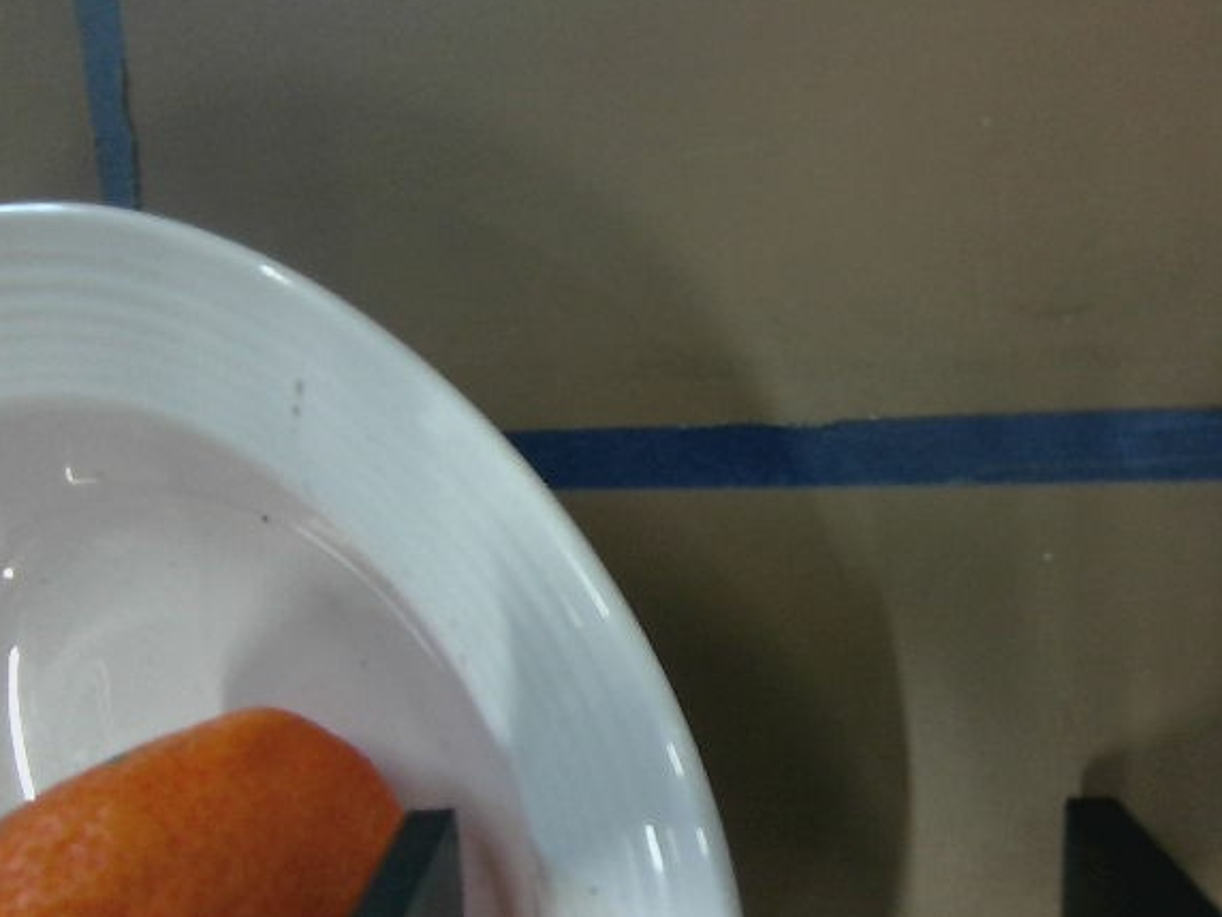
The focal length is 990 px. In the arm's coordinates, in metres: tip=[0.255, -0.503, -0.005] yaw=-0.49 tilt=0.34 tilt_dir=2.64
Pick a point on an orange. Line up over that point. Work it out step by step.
Orange: at (238, 832)
Where the gripper would land: (754, 825)
Gap right in the picture ~ -0.060 m
Gap up in the picture ~ 0.012 m
Picture right, in the arm's axes = (cos(yaw), sin(yaw)) = (cos(-0.49), sin(-0.49)) = (0.882, -0.471)
Picture up, in the arm's axes = (-sin(yaw), cos(yaw)) = (0.471, 0.882)
Move = gap right * picture right + gap up * picture up = -0.060 * (0.882, -0.471) + 0.012 * (0.471, 0.882) = (-0.047, 0.039) m
Target = tip + move = (0.255, -0.503) + (-0.047, 0.039) = (0.208, -0.464) m
Distance to move = sqrt((-0.047)**2 + 0.039**2) = 0.061 m
Lined up before moving (within 0.02 m)? 0.061 >= 0.02, so no
